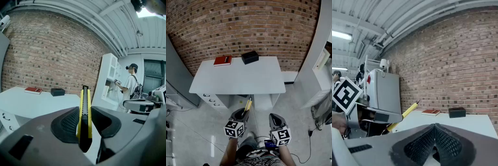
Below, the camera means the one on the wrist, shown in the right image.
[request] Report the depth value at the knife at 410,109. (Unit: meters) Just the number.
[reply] 0.23
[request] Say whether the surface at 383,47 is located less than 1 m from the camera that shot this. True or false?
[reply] false
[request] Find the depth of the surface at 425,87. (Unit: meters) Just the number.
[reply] 1.19
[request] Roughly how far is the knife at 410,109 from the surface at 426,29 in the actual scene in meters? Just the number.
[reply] 1.62
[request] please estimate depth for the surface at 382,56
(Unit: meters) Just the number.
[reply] 2.59
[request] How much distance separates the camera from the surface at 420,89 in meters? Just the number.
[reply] 1.25
